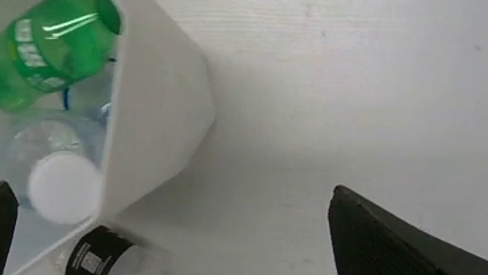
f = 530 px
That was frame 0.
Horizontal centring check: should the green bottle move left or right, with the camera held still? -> right
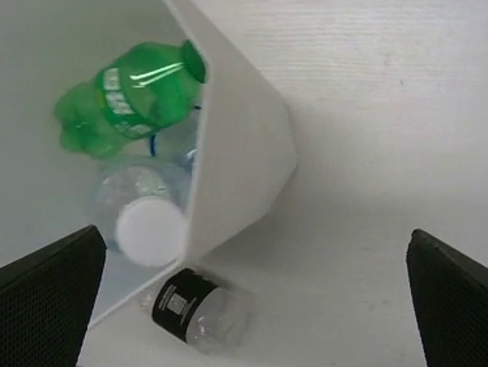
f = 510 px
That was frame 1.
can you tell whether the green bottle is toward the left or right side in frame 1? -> left
